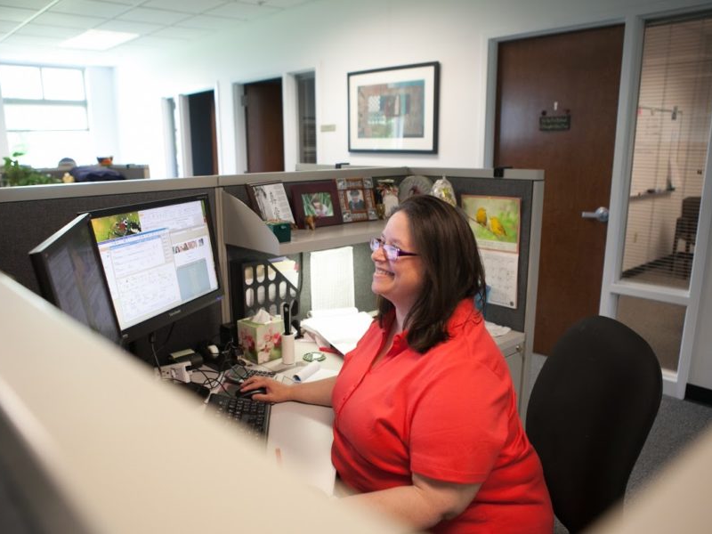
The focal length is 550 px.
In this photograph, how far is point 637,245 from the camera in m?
2.85

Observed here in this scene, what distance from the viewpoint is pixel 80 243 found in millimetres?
1042

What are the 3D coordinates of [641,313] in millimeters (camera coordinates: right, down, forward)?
(1732, 285, 3414)

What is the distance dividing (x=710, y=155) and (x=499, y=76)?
4.05ft

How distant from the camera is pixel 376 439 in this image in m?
1.05

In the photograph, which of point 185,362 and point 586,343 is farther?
point 185,362

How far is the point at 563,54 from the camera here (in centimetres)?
297

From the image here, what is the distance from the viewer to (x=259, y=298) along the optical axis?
5.71ft

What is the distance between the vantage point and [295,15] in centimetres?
449

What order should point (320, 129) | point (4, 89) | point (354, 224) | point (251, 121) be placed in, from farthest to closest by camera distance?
1. point (4, 89)
2. point (251, 121)
3. point (320, 129)
4. point (354, 224)

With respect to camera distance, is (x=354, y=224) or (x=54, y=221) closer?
(x=54, y=221)

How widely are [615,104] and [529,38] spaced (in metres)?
0.65

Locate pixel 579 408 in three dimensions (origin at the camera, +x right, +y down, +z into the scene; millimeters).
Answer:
(453, 288, 1131)

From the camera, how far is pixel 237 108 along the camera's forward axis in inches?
208

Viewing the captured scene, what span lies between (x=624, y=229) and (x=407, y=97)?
1664 millimetres

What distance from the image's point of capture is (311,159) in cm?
486

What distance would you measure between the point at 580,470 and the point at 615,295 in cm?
204

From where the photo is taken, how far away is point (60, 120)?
24.1ft

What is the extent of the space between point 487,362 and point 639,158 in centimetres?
219

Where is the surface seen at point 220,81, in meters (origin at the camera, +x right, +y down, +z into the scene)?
(-1.36, -1.85, 5.40)

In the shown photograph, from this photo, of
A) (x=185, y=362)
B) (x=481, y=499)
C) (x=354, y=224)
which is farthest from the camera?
(x=354, y=224)

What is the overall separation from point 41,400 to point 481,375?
2.85 feet
